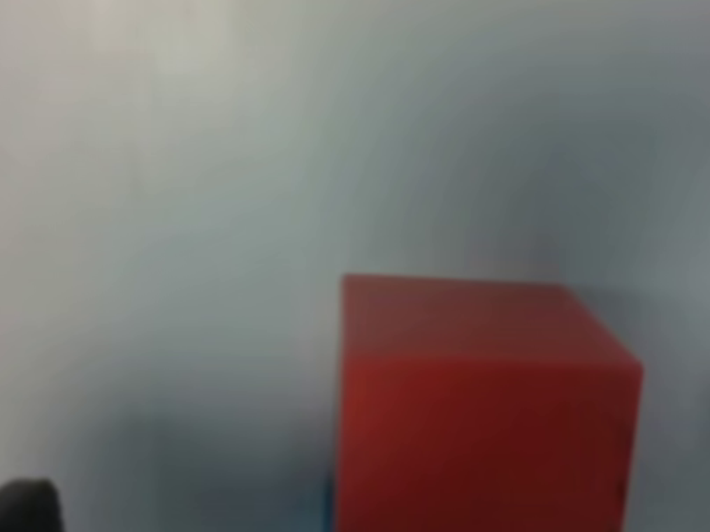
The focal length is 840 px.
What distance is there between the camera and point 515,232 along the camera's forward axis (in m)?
0.168

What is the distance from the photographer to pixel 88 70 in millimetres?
157

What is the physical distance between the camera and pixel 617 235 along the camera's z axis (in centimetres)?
17.0

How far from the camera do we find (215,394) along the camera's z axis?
0.566 feet

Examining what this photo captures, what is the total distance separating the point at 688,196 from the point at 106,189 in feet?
0.373

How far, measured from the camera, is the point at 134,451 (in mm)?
174

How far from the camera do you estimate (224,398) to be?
173mm

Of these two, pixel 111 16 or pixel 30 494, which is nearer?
pixel 30 494

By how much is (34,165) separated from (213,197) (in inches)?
1.29

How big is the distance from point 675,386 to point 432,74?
3.30 inches

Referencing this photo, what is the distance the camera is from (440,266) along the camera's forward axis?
6.63 inches

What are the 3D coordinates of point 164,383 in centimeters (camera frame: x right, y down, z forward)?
(-3.9, 2.4, 17.1)

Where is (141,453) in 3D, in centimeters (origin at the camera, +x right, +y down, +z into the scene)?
(-4.4, 3.9, 17.4)

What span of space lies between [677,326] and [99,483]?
0.408ft

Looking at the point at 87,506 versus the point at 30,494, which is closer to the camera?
the point at 30,494

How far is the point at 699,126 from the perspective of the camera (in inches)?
6.53

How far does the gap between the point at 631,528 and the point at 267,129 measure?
0.117 meters

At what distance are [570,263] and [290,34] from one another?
71 millimetres

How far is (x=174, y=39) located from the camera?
156 millimetres

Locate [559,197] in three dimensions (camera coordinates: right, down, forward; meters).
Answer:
(0.041, -0.014, 0.167)
